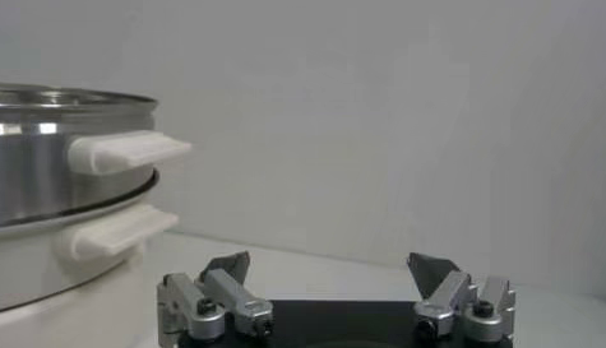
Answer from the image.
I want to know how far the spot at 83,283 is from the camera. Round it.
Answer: 31 centimeters.
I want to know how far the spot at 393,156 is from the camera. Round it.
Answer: 58 centimeters.
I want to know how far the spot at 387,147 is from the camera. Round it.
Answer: 58 centimeters.
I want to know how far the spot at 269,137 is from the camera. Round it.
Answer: 61 centimeters.
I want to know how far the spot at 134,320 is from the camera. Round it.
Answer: 38 centimeters.
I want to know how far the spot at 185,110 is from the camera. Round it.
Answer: 63 centimeters.
